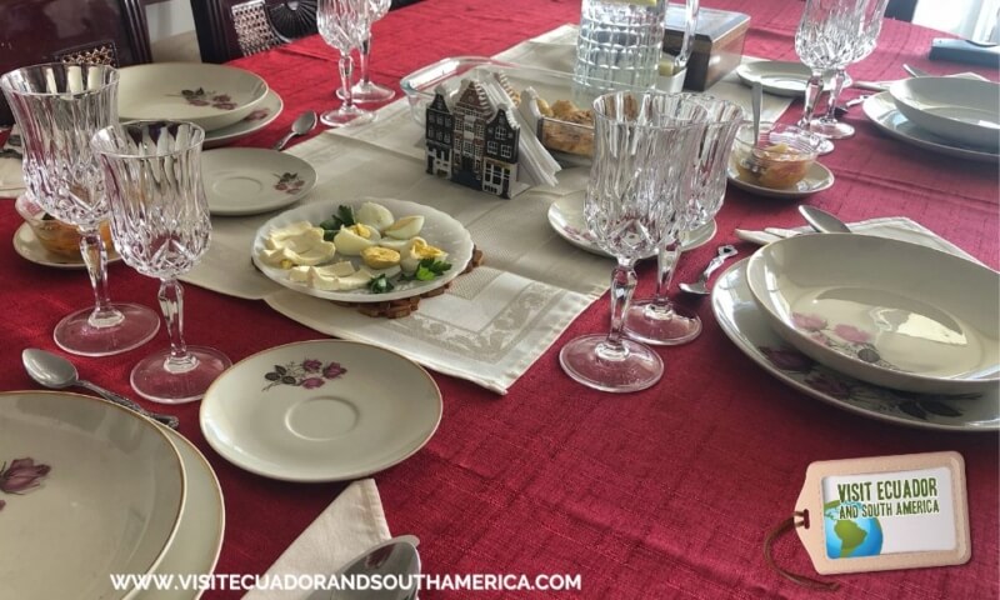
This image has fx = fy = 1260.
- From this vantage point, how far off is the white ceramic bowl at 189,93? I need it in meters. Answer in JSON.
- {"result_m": 1.394}
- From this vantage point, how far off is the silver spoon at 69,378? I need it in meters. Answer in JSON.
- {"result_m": 0.900}
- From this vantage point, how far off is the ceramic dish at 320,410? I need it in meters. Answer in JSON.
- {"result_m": 0.879}
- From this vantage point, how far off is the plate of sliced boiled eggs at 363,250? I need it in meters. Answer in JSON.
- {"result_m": 1.053}
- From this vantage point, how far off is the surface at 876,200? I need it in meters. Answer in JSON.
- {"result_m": 1.295}
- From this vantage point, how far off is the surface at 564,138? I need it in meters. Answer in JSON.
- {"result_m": 1.293}
